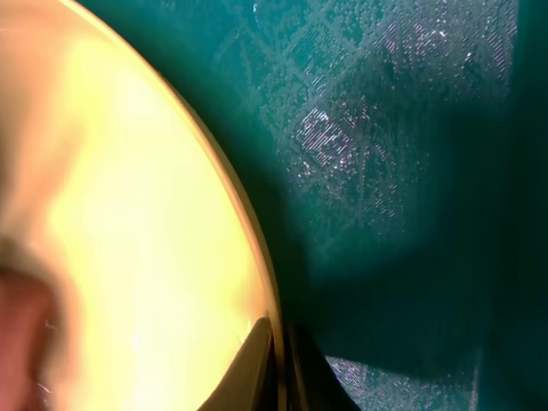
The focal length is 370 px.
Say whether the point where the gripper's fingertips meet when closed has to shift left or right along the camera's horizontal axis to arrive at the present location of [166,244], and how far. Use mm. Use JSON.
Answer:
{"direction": "left", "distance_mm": 31}

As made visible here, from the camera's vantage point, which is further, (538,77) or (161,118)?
(161,118)

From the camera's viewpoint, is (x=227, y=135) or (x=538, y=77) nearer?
(x=538, y=77)

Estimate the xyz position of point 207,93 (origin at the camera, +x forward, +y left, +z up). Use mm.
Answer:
(94, 17, 28)

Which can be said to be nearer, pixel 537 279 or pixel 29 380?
pixel 537 279

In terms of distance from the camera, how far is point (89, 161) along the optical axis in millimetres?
106

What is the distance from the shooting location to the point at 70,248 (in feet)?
0.38

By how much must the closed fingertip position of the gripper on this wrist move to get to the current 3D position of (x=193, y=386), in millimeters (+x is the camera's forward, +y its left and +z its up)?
(16, 25, -19)

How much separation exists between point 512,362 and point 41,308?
13.7cm

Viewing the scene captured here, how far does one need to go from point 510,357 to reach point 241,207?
71mm

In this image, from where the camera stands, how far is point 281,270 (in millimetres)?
97

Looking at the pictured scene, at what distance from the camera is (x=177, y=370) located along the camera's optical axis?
111 mm

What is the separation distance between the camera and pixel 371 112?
0.08 m

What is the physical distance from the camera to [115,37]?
3.77 inches

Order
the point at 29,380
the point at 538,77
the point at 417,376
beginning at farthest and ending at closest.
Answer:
the point at 29,380 > the point at 417,376 > the point at 538,77

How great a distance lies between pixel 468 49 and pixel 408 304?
2.27 inches

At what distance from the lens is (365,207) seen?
8.7 centimetres

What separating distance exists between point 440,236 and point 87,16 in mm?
104

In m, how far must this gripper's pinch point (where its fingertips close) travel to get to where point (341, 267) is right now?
0.03

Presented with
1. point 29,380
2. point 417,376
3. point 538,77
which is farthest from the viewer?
point 29,380

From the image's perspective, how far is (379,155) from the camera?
8.4 centimetres

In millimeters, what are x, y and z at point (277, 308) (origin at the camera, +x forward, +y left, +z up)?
(93, -1, -26)

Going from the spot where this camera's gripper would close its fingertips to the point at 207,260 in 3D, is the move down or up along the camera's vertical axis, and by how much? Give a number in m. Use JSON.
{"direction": "up", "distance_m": 0.020}

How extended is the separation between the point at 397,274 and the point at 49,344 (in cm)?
11.6

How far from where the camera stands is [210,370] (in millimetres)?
107

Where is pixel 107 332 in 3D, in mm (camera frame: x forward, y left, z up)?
(117, 52, -40)

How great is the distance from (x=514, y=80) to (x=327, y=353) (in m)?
0.08
